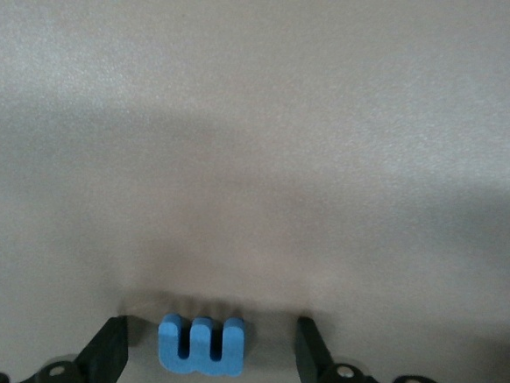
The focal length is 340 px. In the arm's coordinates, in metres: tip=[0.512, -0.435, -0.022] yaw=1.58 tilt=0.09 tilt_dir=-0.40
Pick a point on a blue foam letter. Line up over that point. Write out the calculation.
Blue foam letter: pixel (201, 345)
Where the gripper would land: (211, 342)
Offset right in the image ≈ -0.002 m
Offset up in the image ≈ 0.011 m
Image right, in the arm's axes = (cos(yaw), sin(yaw)) = (cos(1.58), sin(1.58)) = (-0.009, 1.000)
Image up, in the arm's axes = (-sin(yaw), cos(yaw)) = (-1.000, -0.009)
Move = offset right · image right + offset up · image up = -0.002 · (-0.009, 1.000) + 0.011 · (-1.000, -0.009) = (-0.011, -0.002) m
Target = tip + move = (0.512, -0.435) + (-0.011, -0.002) = (0.501, -0.437) m
Distance to move = √((-0.011)² + (-0.002)²) = 0.011 m
Lined up to begin with (within 0.02 m)? 0.011 < 0.02, so yes
